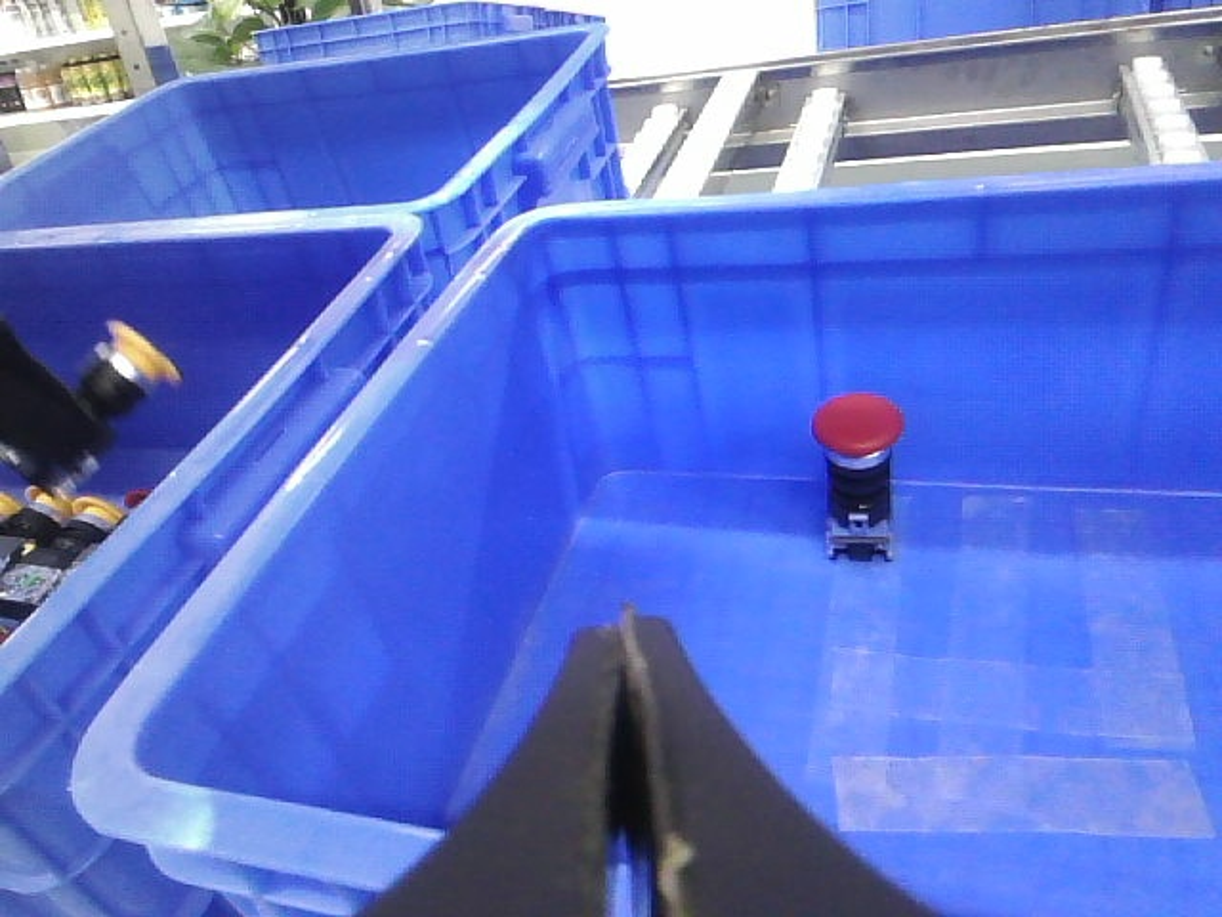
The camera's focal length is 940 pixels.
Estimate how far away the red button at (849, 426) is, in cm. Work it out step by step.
True size ~ 3.9 cm
Edge pixels: (812, 426), (904, 426)
Size in pixels = 904 - 812 = 92 px
Distance = focal length * true size / size in pixels = 940 * 3.9 / 92 = 39.8 cm
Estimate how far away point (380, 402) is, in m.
0.348
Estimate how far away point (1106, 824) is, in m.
0.337
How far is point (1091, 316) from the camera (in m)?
0.405
